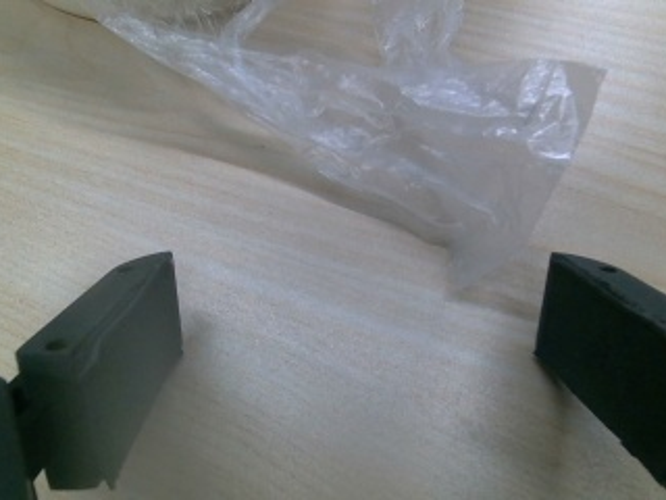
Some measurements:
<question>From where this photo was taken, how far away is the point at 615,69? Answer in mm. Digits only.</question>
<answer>155</answer>
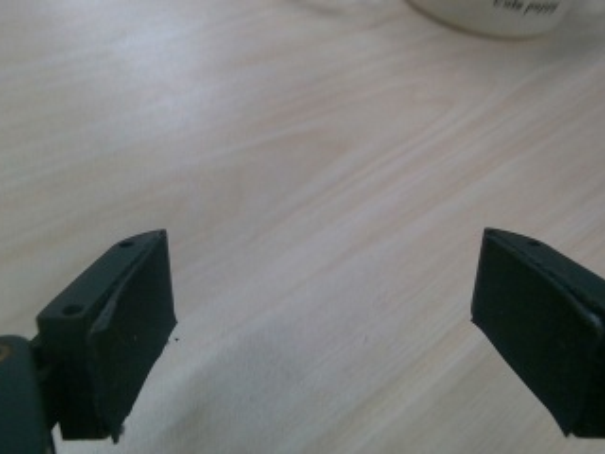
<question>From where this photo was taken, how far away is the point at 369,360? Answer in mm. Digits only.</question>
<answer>148</answer>
